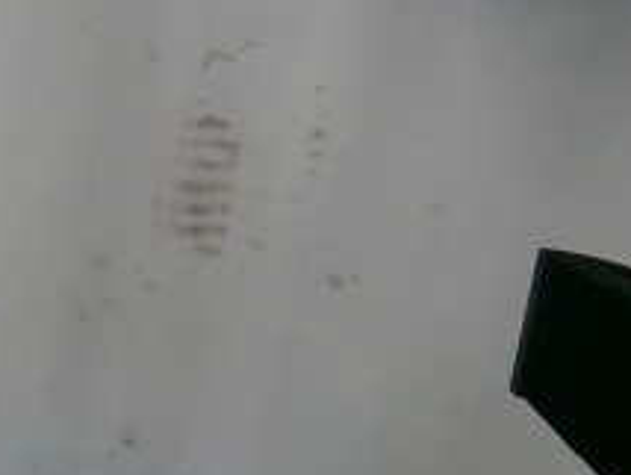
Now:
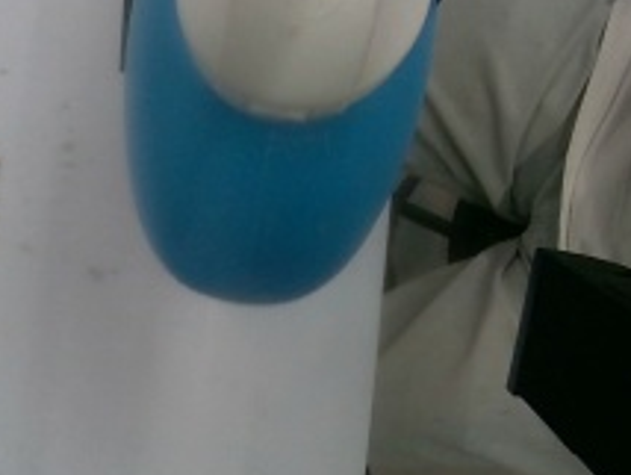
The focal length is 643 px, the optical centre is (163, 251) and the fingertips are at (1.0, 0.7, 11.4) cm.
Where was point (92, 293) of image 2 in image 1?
[330, 299]
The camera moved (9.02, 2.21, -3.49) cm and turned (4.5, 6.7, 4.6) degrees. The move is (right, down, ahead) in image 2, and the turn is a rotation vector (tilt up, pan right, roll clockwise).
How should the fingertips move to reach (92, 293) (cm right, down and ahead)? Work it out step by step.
Match in image 1: (330, 299)
Lens distortion: small
With the camera's turn undone = (330, 299) rotated by (-4.5, -6.7, -4.6) degrees = (258, 338)
Disparity in x = 258 - 92 = 166 px
Pixels from centre = 258 - 163 = 95 px
Depth = (focal length * move right - pixels from centre * move ahead) / disparity = (643 * 9.02 - 95 * (-3.49)) / 166 = (5799.86 - (-331.55)) / 166 = 6131.41 / 166 = 36.9 cm
Right of the camera = (x - centre x) * depth / focal length = (92 - 163) * 36.9 / 643 = -4.1 cm
Down from the camera = (y - centre y) * depth / focal length = (293 - 251) * 36.9 / 643 = 2.4 cm
From the fingertips = (right, down, depth) - fingertips = (-4.1, 2.4, 36.9) - (1.0, 0.7, 11.4) = (-5.1, 1.7, 25.5) cm
Would the fingertips close on that exact spot? no
